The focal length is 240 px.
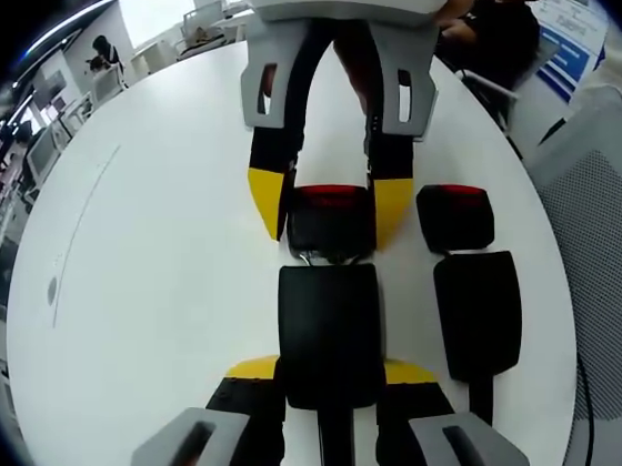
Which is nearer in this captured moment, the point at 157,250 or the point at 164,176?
the point at 157,250

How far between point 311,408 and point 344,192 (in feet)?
0.395

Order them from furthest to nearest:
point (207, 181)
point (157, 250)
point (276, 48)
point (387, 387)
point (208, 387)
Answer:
1. point (207, 181)
2. point (157, 250)
3. point (208, 387)
4. point (276, 48)
5. point (387, 387)

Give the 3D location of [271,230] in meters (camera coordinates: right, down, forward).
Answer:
(-0.024, -0.002, 0.144)

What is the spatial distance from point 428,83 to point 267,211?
11.2 centimetres

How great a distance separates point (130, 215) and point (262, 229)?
0.153 metres

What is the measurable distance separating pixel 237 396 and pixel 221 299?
0.083m

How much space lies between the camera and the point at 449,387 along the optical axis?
4.02 inches

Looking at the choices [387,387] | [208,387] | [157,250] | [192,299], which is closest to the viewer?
[387,387]

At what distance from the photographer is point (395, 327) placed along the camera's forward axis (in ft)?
0.411

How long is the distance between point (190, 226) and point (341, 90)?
231 millimetres

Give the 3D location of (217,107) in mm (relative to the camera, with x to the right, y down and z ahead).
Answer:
(-125, -166, 262)

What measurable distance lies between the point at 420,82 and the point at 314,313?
12.3 centimetres

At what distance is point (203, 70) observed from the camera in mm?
367

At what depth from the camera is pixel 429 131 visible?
0.208m

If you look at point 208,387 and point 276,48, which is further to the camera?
point 208,387

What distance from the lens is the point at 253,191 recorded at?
5.11 inches

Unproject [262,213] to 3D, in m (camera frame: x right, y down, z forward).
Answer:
(-0.029, -0.012, 0.137)

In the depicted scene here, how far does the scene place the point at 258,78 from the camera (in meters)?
0.103

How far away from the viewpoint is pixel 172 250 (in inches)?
6.46

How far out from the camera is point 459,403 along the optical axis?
9.6 centimetres

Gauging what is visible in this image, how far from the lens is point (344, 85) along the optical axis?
0.260 m

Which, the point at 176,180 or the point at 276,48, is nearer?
the point at 276,48
